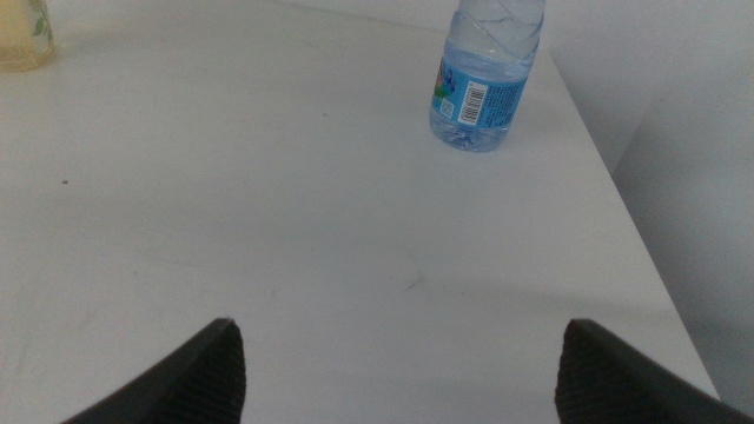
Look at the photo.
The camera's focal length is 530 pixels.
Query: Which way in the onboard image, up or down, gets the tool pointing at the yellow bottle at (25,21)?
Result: up
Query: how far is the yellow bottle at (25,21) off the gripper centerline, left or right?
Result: left by 265 mm
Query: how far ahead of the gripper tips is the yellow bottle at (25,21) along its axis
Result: approximately 310 mm
